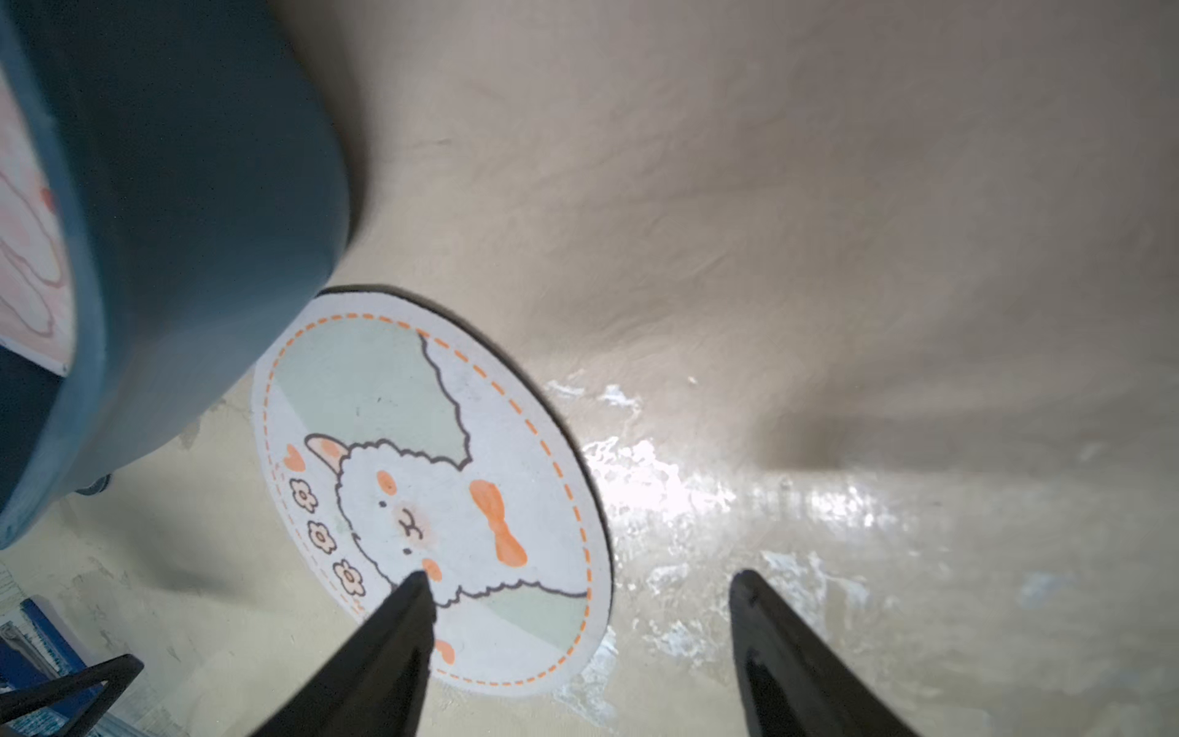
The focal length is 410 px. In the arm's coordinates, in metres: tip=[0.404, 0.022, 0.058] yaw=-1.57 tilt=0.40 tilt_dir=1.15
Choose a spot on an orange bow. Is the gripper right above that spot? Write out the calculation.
Orange bow: pixel (509, 551)
Where the gripper would land: (634, 491)
Offset right in the image ≈ -0.050 m
Offset up in the image ≈ -0.038 m
Image right, in the arm's axes = (cos(yaw), sin(yaw)) = (cos(-1.57), sin(-1.57)) = (0.001, -1.000)
Image up, in the arm's axes = (-sin(yaw), cos(yaw)) = (1.000, 0.001)
Move = offset right * image right + offset up * image up = -0.050 * (0.001, -1.000) + (-0.038) * (1.000, 0.001) = (-0.038, 0.050) m
Target = tip + move = (0.404, 0.022) + (-0.038, 0.050) = (0.366, 0.072) m
Distance to move = sqrt((-0.038)^2 + 0.050^2) = 0.063 m
Lined up (within 0.02 m)? 0.063 >= 0.02, so no
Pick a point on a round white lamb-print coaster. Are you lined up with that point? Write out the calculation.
Round white lamb-print coaster: pixel (424, 471)
Where the gripper would land: (634, 491)
Offset right in the image ≈ -0.088 m
Offset up in the image ≈ -0.013 m, after correcting for the viewing angle (in raw pixels, the point is above the landing spot)
Image right, in the arm's axes = (cos(yaw), sin(yaw)) = (cos(-1.57), sin(-1.57)) = (0.001, -1.000)
Image up, in the arm's axes = (-sin(yaw), cos(yaw)) = (1.000, 0.001)
Move = offset right * image right + offset up * image up = -0.088 * (0.001, -1.000) + (-0.013) * (1.000, 0.001) = (-0.013, 0.088) m
Target = tip + move = (0.404, 0.022) + (-0.013, 0.088) = (0.391, 0.110) m
Distance to move = sqrt((-0.013)^2 + 0.088^2) = 0.089 m
Lined up (within 0.02 m)? 0.089 >= 0.02, so no
